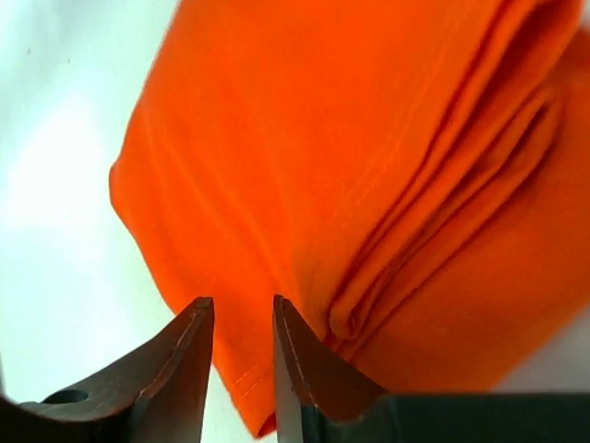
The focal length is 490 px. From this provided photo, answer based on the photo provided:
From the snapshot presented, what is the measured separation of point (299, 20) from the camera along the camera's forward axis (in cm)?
17.6

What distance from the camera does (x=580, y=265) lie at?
12.0cm

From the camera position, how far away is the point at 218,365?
0.187 m

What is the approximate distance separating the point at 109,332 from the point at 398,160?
0.826ft

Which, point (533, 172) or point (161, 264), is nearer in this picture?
point (533, 172)

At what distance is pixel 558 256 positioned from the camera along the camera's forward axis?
0.122 metres

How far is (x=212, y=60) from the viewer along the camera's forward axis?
8.21 inches

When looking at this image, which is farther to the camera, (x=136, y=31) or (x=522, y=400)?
(x=136, y=31)

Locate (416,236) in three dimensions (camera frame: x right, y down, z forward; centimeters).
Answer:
(3.3, 0.4, 13.5)

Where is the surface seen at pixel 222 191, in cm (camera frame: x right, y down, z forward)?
(-3.0, -1.2, 19.6)

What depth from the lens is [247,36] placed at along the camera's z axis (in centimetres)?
19.5

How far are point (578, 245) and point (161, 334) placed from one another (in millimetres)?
101

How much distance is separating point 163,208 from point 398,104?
0.415 ft

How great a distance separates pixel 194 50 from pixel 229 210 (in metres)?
0.078

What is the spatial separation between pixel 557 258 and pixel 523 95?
4.0 cm

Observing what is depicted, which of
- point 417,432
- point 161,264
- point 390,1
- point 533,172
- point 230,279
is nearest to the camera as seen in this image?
point 417,432

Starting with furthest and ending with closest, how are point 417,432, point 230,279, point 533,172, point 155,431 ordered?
point 230,279, point 533,172, point 155,431, point 417,432

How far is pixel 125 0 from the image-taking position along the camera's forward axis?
334mm

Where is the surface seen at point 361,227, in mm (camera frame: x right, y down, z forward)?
(18, 2, 135)

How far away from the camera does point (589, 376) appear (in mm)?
131

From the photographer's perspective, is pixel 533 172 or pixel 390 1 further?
pixel 390 1

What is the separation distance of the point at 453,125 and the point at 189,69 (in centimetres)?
13.7

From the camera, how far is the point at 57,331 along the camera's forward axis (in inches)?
14.52
